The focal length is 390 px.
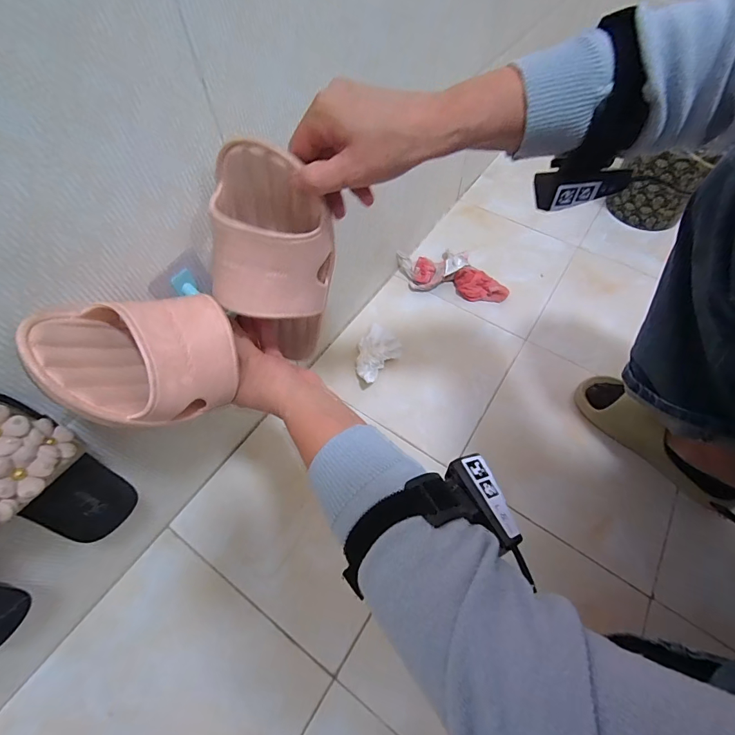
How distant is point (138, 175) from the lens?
295mm

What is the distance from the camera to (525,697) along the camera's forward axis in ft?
0.53

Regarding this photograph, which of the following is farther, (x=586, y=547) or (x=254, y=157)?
(x=586, y=547)

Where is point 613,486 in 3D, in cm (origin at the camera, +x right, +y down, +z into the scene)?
(38.5, 18.4, 59.9)

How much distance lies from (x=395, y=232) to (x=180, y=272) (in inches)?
28.64

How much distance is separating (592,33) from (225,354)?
1.177 feet

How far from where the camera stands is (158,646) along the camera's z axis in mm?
504

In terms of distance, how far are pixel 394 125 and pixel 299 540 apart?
1.751ft

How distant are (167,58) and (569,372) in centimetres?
71.0

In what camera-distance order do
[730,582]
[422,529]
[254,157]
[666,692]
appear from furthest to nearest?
[730,582] → [254,157] → [422,529] → [666,692]

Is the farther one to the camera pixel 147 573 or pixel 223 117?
pixel 147 573

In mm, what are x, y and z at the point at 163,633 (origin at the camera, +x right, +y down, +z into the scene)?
(-258, 336, 511)

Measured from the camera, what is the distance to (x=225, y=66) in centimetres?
30.6

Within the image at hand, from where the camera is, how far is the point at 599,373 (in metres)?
0.69

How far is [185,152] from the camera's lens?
31.5 cm

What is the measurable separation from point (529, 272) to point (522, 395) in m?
0.30

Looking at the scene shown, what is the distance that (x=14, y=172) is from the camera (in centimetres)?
23.2

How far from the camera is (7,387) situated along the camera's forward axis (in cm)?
29.0

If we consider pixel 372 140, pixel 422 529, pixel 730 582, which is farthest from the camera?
pixel 730 582

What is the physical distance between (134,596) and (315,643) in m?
0.25

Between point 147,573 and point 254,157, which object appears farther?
point 147,573

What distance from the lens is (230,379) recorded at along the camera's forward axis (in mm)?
346

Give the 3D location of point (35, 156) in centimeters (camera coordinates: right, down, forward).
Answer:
(-20.3, -12.9, 23.6)
